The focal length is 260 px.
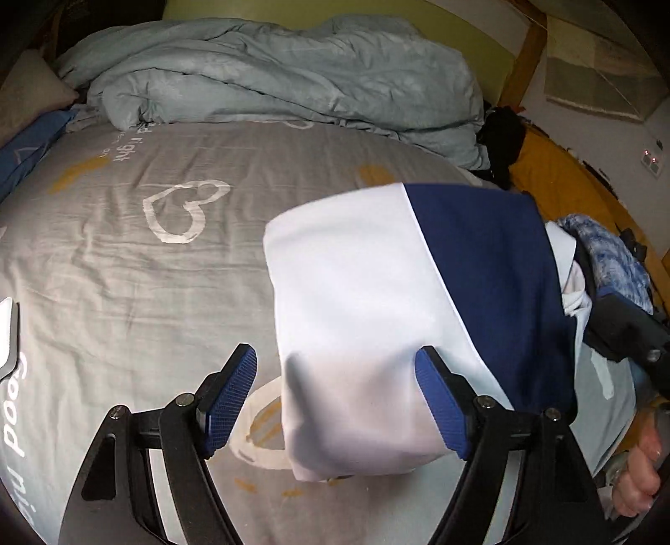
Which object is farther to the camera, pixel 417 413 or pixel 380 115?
pixel 380 115

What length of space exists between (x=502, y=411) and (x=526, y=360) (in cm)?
5.4

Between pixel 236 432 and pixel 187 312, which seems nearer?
pixel 236 432

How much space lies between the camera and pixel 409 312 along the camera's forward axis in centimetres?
12.2

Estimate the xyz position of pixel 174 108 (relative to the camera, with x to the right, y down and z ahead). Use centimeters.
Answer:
(-33.4, -35.9, 37.4)

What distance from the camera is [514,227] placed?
12.7 cm

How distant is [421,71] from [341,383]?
678mm

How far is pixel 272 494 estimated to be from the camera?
0.117 metres

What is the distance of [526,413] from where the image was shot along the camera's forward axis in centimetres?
6.0

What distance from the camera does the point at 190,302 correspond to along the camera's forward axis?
0.186 metres

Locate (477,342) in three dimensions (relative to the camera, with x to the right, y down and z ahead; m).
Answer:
(0.069, 0.030, 0.107)

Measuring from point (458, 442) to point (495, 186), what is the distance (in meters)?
0.752

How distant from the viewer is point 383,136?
574mm

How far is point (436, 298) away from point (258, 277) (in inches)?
6.11

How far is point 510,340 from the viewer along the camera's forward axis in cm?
10.3

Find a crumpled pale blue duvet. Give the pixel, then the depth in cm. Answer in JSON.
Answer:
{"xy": [272, 80], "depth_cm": 40.0}

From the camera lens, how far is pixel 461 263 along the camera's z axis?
0.125 meters

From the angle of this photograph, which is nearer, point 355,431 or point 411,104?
point 355,431

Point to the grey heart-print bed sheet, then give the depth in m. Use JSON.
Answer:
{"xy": [126, 260], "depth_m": 0.188}
